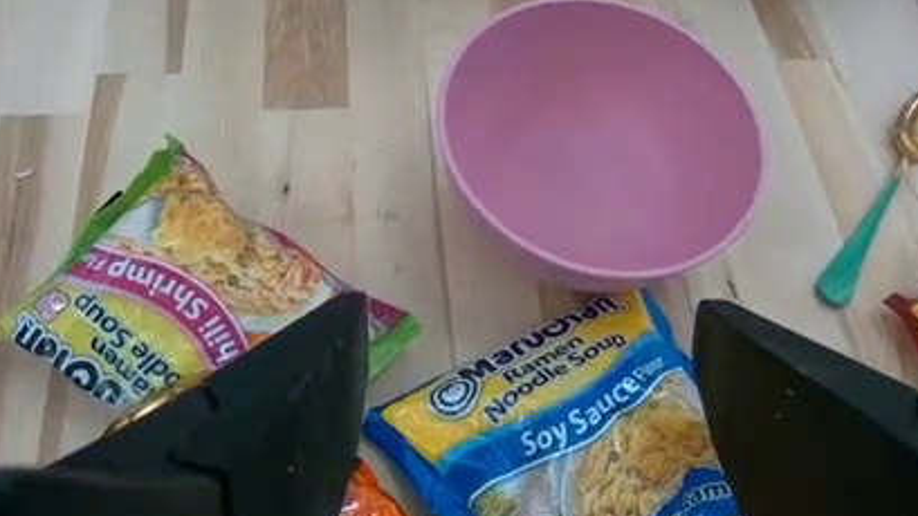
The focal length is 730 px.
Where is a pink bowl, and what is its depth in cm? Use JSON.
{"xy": [598, 133], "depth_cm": 38.8}
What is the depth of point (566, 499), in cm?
26.9
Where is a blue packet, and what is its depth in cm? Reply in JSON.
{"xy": [568, 436], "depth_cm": 27.9}
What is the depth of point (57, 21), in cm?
40.3
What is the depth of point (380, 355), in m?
0.310
